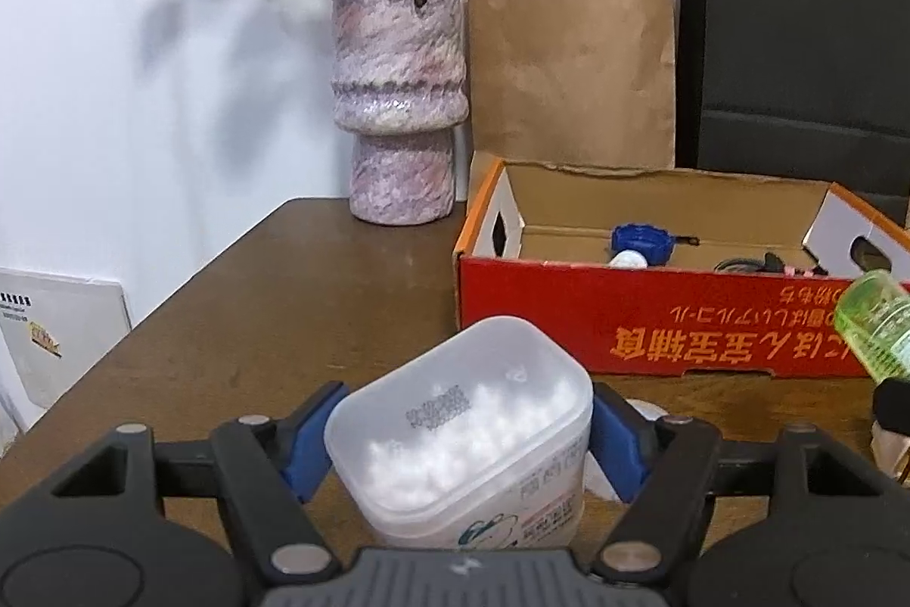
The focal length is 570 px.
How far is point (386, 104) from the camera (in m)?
0.488
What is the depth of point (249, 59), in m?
0.618
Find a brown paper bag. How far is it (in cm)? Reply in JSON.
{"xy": [569, 41], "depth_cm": 50.9}
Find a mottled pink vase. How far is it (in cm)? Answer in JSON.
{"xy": [402, 72], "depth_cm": 47.7}
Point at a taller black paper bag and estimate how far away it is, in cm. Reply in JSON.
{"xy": [801, 38], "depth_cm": 42.8}
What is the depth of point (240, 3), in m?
0.592
